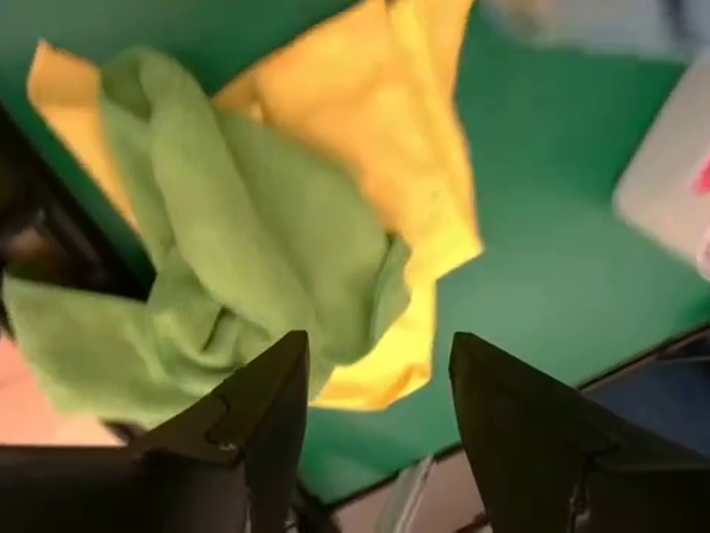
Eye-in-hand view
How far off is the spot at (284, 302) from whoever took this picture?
23.2 centimeters
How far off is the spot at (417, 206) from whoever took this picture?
30.4 centimeters
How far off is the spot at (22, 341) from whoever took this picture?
23.3 centimeters
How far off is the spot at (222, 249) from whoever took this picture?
20.8 centimeters
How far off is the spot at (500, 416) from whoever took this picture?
7.9 centimeters
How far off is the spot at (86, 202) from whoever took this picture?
24.8 centimeters
